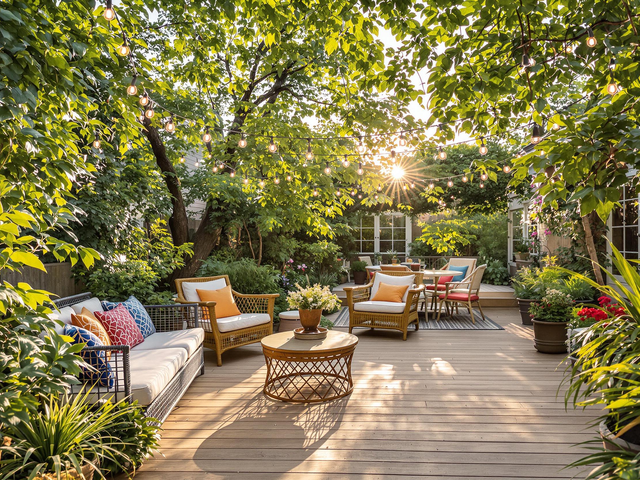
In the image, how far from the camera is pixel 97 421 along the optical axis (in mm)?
2126

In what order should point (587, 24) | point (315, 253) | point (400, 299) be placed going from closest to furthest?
1. point (587, 24)
2. point (400, 299)
3. point (315, 253)

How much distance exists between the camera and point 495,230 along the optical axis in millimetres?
11618

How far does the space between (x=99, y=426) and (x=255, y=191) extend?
5.14m

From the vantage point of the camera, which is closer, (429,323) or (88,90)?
(88,90)

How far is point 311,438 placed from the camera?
2.86m

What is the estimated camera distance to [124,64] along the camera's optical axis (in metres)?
2.91

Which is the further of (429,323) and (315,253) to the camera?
(315,253)

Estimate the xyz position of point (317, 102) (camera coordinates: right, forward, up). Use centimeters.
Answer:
(-4, 530, 172)

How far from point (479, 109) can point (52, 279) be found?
13.5ft

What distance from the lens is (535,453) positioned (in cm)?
265

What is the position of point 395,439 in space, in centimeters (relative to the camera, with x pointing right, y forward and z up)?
(50, 285, -133)

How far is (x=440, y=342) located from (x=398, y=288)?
94 centimetres

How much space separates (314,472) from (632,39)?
2597 mm

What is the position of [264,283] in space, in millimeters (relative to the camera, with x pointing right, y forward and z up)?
(-862, 6604, -686)

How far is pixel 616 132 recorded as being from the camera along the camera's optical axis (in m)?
1.79

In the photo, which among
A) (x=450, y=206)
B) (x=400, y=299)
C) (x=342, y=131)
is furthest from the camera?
(x=450, y=206)

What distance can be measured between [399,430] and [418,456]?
1.26 ft

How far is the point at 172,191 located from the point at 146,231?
87 cm

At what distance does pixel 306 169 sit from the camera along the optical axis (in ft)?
17.3

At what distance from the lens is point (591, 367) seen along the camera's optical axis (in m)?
2.43

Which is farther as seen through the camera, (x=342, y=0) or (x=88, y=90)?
(x=88, y=90)

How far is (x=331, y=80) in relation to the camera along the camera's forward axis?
4.84 m
